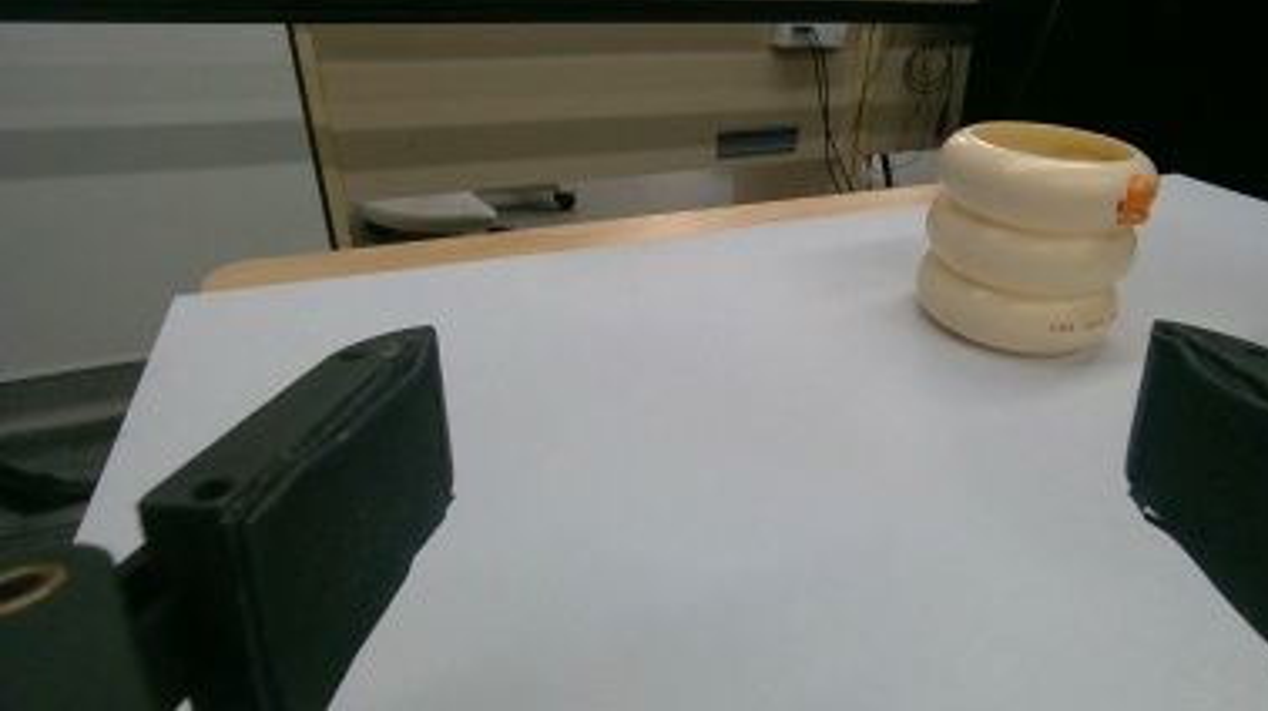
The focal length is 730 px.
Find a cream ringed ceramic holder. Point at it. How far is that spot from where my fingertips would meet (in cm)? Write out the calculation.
Where the fingertips would meet: pixel (774, 357), depth ≈ 11.4 cm
Cream ringed ceramic holder: pixel (1028, 236), depth ≈ 33.9 cm
Ahead = object depth - fingertip depth = 33.9 - 11.4 = 22.5 cm
Right of the fingertips ≈ 13.8 cm
Down from the fingertips ≈ -4.1 cm
Distance = sqrt(ahead^2 + right^2 + down^2) = sqrt(22.5^2 + 13.8^2 + (-4.1)^2) = 26.7 cm
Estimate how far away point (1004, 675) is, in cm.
20.3
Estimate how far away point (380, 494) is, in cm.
7.5
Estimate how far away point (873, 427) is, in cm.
30.7
